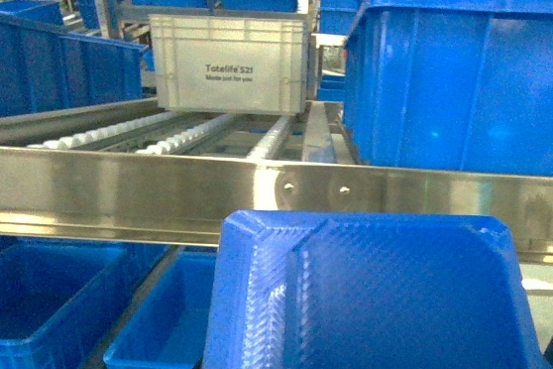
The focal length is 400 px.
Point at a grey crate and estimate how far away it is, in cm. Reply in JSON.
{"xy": [230, 64], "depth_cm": 98.7}
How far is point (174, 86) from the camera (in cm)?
100.9
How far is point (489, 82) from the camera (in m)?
0.377
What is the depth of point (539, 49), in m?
0.363
